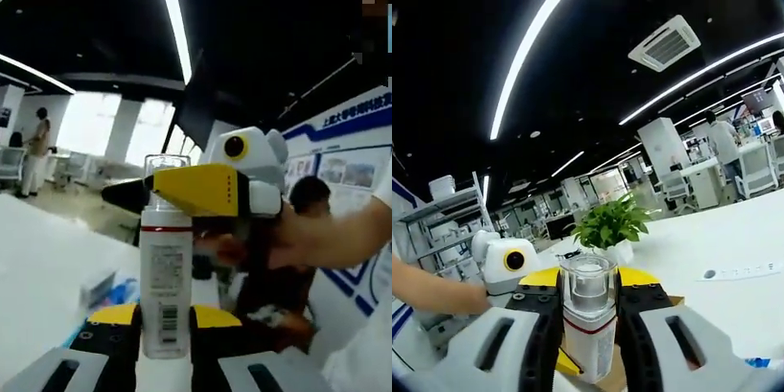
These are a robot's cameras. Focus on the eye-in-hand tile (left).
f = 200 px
- the white spray bottle seen at 165,285 depth estimate: 0.09 m
- range delta the spot at pixel 122,118 minus the spot at pixel 25,176: 1.97 m
- less depth (the spot at pixel 216,296 vs the spot at pixel 54,90): The spot at pixel 216,296
